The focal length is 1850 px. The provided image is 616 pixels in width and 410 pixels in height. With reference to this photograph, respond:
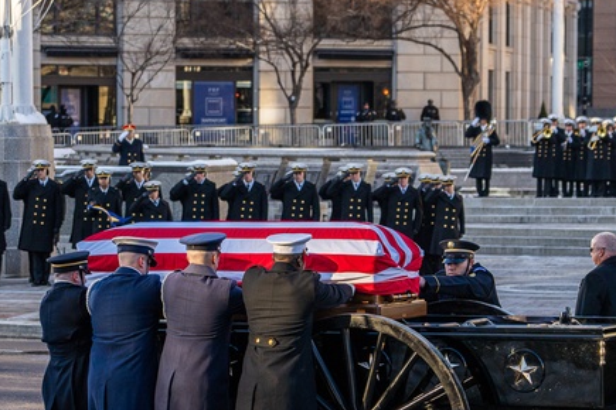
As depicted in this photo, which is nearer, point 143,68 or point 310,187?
point 310,187

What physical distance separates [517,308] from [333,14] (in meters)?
38.9

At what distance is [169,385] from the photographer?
10.5 meters

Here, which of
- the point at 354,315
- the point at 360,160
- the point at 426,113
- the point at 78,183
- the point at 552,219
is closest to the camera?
the point at 354,315

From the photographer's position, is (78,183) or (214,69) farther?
(214,69)

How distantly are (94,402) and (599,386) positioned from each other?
291 cm

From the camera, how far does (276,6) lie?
209 ft

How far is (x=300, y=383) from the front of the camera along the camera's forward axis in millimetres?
10261

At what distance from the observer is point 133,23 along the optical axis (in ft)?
207

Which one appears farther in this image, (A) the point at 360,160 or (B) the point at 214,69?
(B) the point at 214,69

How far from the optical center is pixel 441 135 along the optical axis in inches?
2080

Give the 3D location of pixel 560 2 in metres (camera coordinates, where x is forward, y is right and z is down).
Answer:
(49.59, 6.70, -5.40)

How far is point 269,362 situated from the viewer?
1029 cm

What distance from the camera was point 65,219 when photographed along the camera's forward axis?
3284cm

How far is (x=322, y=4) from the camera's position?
62.4 metres

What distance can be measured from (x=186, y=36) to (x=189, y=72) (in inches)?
98.9

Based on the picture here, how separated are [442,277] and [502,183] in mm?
31894

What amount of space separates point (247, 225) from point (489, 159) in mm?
28225

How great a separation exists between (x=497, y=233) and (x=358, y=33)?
97.0 ft

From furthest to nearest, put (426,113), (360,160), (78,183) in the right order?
(426,113), (360,160), (78,183)

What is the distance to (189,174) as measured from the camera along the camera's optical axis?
1179 inches

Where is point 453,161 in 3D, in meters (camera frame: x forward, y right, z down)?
(48.56, 3.81, -1.13)

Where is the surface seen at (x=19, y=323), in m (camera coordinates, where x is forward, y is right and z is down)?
(23.53, -3.67, 1.50)
